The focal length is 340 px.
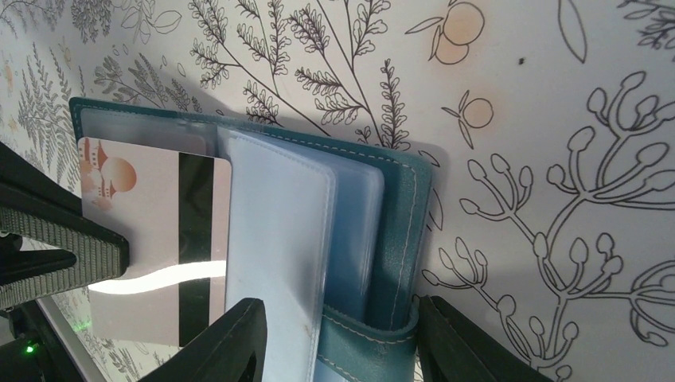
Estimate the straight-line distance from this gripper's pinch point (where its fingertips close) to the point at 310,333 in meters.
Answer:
0.013

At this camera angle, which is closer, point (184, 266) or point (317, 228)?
point (317, 228)

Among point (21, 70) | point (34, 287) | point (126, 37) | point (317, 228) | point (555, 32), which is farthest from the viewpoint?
point (21, 70)

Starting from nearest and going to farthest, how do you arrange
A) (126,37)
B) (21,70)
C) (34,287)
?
(34,287)
(126,37)
(21,70)

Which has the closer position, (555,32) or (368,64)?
(555,32)

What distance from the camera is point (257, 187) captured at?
108mm

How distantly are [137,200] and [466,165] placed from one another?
0.372 ft

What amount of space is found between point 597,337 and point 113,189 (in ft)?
0.494

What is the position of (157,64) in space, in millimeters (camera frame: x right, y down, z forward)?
(-81, -57, 151)

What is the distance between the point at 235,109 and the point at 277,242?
55mm

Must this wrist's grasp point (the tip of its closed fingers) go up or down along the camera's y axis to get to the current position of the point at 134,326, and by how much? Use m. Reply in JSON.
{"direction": "down", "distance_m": 0.022}

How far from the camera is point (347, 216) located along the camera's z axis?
0.296 feet

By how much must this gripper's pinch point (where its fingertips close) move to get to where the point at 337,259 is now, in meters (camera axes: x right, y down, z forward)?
(-0.002, -0.016, -0.001)

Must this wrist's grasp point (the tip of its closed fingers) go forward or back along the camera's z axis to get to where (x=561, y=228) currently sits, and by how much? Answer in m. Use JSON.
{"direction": "back", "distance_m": 0.021}

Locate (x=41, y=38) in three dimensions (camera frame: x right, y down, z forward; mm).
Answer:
(-193, -101, 220)

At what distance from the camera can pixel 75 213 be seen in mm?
126

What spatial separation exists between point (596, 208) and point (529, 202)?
1.2 centimetres

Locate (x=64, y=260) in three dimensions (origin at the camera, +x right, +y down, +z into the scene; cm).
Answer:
(-10.4, 2.5, 12.8)

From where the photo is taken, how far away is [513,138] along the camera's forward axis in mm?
76

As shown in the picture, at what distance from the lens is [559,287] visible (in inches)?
3.01

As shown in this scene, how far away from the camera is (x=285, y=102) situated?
11.2 centimetres

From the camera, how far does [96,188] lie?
0.402ft

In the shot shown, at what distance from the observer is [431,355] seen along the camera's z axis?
0.277 feet

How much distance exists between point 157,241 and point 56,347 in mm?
309

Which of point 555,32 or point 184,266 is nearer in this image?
point 555,32

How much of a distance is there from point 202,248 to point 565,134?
0.392 ft

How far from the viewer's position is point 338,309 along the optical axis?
9.7cm
